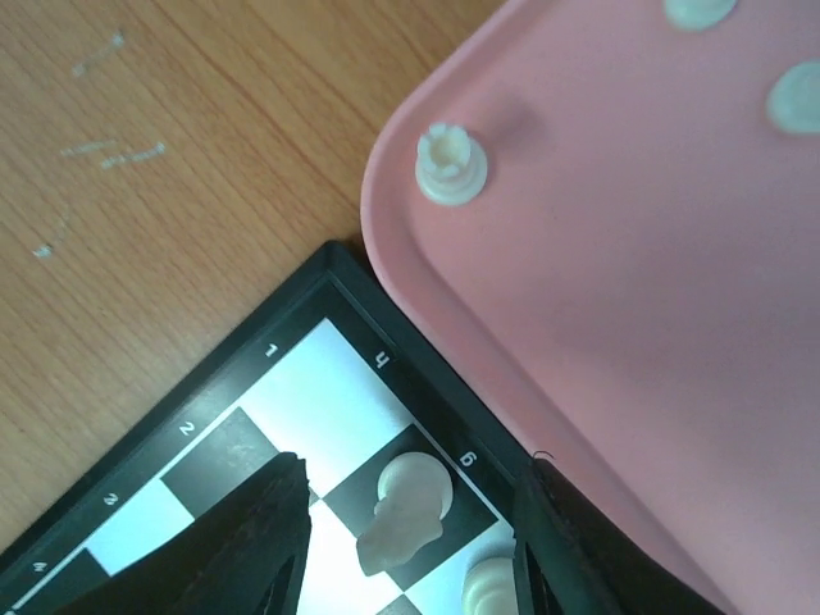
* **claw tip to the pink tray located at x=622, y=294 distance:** 70mm
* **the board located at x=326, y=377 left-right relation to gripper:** left
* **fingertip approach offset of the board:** 32mm
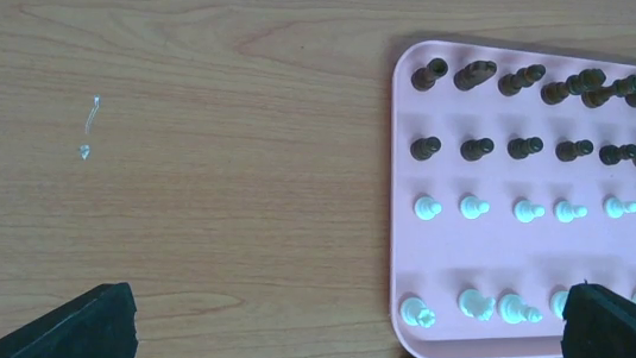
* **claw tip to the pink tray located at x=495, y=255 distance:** 263mm
